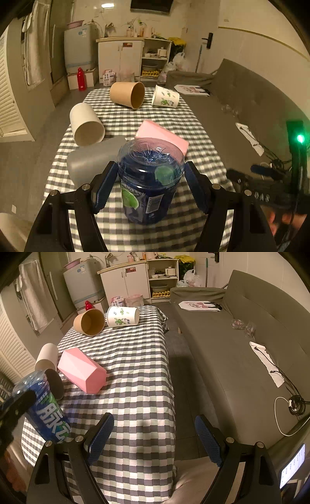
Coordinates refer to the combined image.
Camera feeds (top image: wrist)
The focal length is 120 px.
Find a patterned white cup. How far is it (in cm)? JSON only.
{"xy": [165, 97], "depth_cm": 35.8}
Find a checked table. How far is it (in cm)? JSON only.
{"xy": [136, 120], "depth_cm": 33.1}
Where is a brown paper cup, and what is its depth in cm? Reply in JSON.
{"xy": [128, 95], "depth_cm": 31.7}
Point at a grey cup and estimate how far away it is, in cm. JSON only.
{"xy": [93, 161], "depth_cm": 14.9}
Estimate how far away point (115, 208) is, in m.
0.158
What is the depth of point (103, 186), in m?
0.079
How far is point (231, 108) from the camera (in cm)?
83.5
